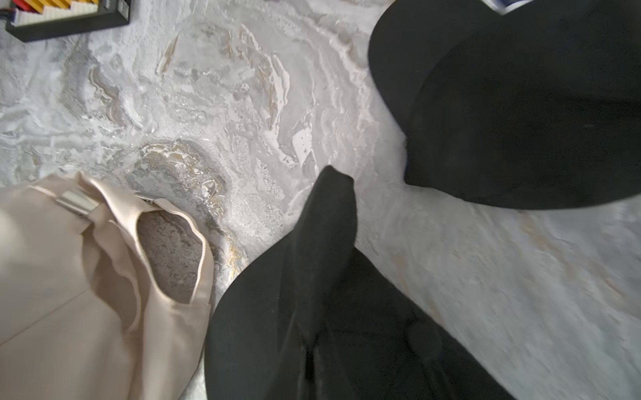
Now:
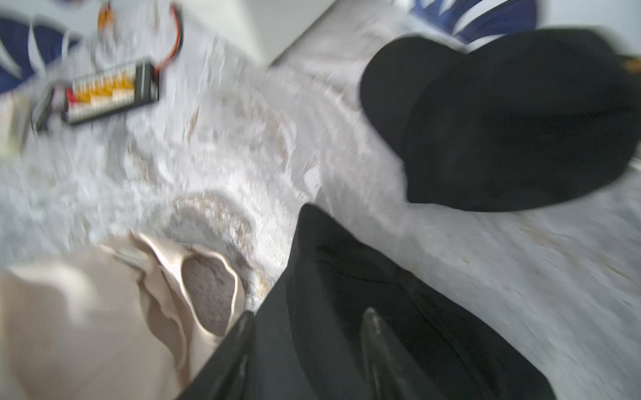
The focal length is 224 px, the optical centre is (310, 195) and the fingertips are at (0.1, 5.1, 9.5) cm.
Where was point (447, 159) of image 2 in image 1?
[462, 139]
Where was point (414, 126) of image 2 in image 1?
[427, 96]
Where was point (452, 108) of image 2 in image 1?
[479, 79]
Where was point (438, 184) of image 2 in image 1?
[442, 168]
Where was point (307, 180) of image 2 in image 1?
[296, 143]
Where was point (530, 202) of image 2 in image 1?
[545, 202]
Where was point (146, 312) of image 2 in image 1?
[91, 268]
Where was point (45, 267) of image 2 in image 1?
out of view
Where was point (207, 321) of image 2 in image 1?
[168, 284]
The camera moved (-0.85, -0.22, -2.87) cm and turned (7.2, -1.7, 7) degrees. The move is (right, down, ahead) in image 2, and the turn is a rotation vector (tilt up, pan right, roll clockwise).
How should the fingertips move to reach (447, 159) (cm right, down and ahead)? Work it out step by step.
Same point in image 1: (462, 139)
Lens distortion: small, but non-square pixels can throw off triangulation
Depth by eye: about 19.1 cm
Right of the camera: about 11.7 cm
Down from the camera: about -2.9 cm
Offset = (right, down, depth) - fingertips = (11.7, -2.9, 19.1) - (0.1, 5.1, 9.5) = (11.6, -8.0, 9.6) cm
Would closing now pinch that exact spot? no
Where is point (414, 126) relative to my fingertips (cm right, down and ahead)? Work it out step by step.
Same point in image 1: (427, 96)
Lens distortion: small
Corrected for the turn = (427, 96) rotated by (-7.2, 1.7, -7) degrees = (419, 114)
Parallax in y = 114 - 126 = -12 px
Pixels from centre = 114 - 195 = -81 px
Depth = (focal length * move down - pixels from centre * move ahead) / parallax = (224 * (-0.22) - (-81) * (-2.87)) / (-12) = (-49.28 - 232.47) / (-12) = -281.75 / (-12) = 23.5 cm
Right of the camera: about 10.8 cm
Down from the camera: about -6.7 cm
Offset = (right, down, depth) - fingertips = (10.8, -6.7, 23.5) - (0.1, 5.1, 9.5) = (10.7, -11.8, 14.0) cm
Would closing now pinch that exact spot? no
